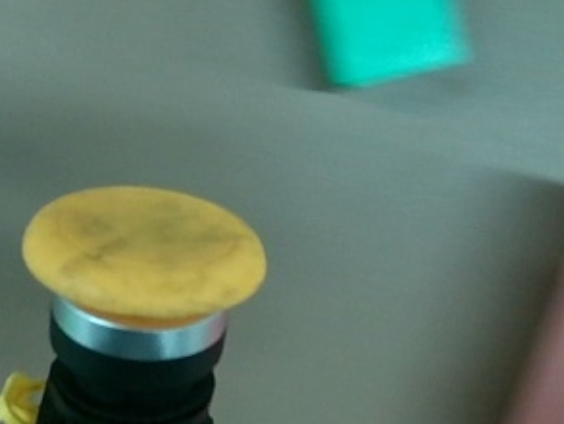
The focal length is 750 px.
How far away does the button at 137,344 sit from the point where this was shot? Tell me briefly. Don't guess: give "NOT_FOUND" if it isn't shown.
Measured from the camera, the button at 137,344 is 118 mm away.

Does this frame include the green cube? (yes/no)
Yes

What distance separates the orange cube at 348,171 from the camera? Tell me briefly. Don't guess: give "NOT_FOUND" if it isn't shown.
NOT_FOUND

